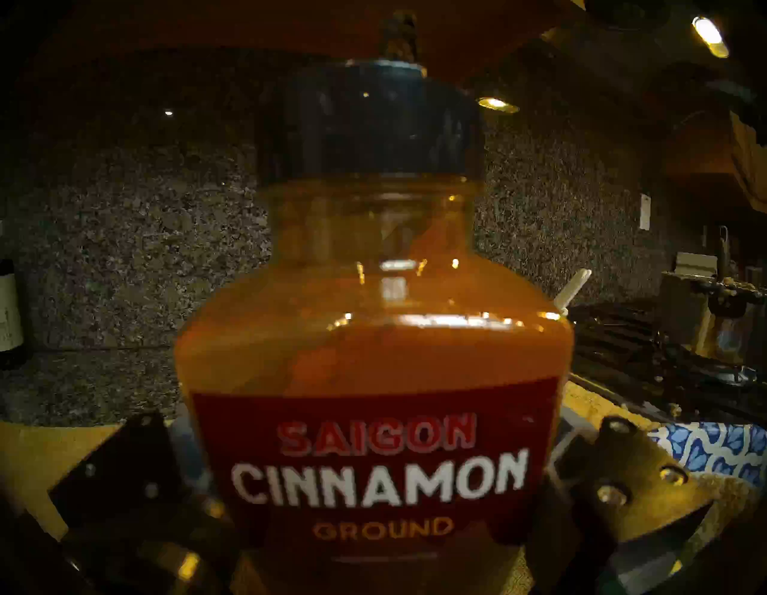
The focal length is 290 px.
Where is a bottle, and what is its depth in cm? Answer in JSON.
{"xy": [371, 385], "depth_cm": 4.9}
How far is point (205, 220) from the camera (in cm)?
39.6
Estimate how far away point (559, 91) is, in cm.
58.7
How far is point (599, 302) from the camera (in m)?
0.77
